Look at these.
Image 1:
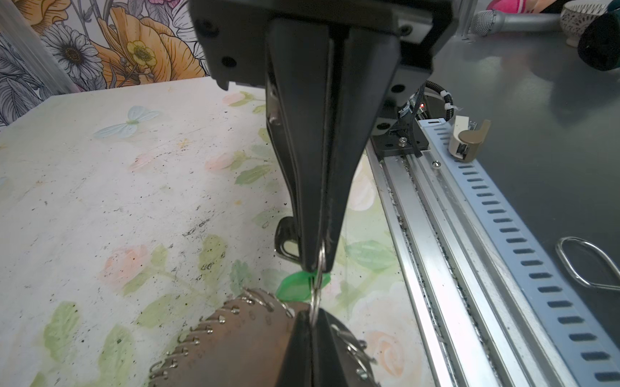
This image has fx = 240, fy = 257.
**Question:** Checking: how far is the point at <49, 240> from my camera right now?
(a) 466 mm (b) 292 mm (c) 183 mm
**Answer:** b

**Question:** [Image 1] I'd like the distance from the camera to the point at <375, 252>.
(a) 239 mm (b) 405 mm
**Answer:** a

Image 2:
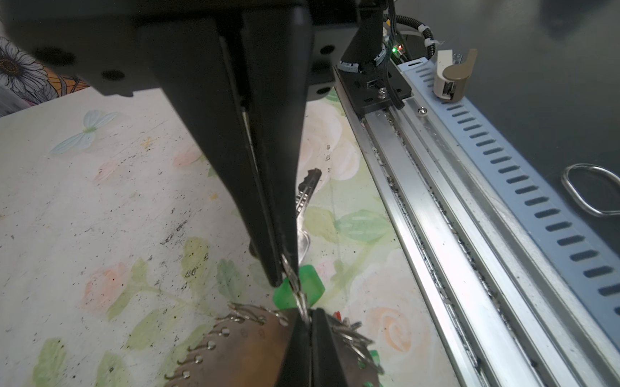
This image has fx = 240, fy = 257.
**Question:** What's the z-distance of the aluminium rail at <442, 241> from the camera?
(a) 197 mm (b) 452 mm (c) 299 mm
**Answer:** a

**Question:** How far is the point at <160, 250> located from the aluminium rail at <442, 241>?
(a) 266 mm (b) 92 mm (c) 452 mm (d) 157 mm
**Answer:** a

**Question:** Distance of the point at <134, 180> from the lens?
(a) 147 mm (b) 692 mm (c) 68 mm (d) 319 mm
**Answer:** d

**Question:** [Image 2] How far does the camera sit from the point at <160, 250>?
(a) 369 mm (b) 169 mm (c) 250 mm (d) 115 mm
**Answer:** c

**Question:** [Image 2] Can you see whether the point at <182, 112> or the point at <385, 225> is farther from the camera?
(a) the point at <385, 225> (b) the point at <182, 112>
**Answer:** a

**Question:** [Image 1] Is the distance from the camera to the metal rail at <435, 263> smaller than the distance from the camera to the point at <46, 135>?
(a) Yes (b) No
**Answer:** a

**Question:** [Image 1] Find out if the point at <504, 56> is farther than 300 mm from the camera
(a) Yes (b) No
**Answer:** a

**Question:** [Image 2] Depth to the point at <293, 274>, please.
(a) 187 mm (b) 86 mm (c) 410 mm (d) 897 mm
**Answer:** b

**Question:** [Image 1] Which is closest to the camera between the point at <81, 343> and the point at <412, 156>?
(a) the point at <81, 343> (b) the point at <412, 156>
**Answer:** a

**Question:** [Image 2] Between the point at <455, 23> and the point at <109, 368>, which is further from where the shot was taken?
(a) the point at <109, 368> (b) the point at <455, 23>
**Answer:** b

